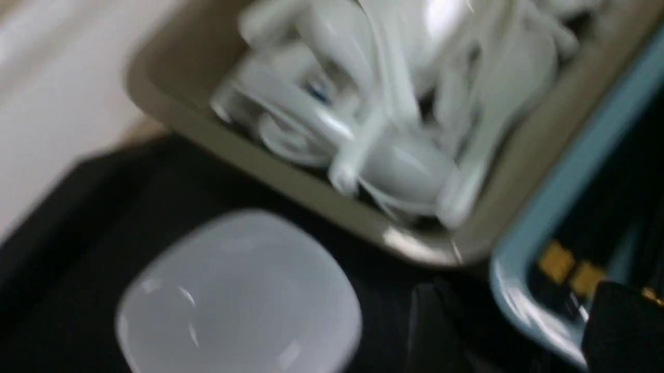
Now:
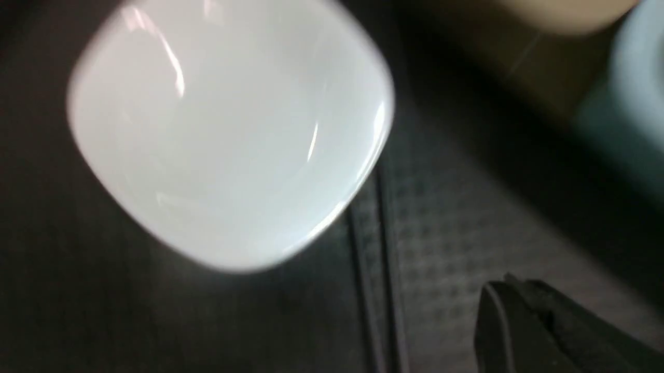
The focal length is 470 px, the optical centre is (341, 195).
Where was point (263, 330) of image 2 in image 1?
out of view
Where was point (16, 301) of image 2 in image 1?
out of view
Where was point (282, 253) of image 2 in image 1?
out of view
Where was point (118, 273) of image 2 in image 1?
out of view
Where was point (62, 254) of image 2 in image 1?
out of view
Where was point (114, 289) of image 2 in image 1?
out of view
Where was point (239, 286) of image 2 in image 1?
out of view
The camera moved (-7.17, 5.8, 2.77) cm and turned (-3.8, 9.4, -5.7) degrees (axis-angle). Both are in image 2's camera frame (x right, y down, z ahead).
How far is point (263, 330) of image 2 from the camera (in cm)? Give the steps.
Same point in image 1: out of view, so can't triangulate
Depth by eye ≈ 24.4 cm
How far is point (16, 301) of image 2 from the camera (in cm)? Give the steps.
Same point in image 1: out of view, so can't triangulate
Depth by eye ≈ 23.2 cm
